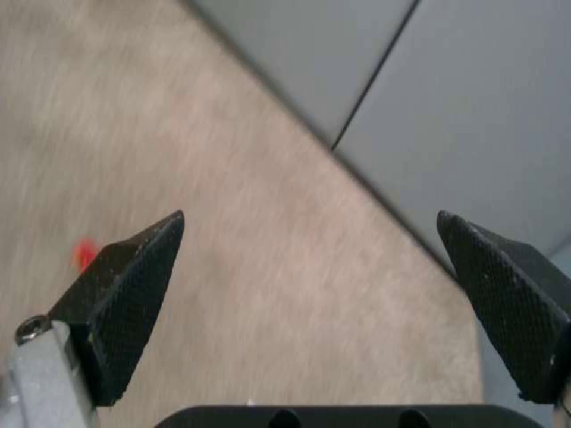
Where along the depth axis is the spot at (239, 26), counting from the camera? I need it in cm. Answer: 65.3 centimeters
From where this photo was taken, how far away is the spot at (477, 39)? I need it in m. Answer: 0.455 meters
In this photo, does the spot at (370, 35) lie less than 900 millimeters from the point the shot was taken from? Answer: yes
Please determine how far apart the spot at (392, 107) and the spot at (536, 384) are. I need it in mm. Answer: 539 millimeters
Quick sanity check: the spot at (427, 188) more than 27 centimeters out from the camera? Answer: yes
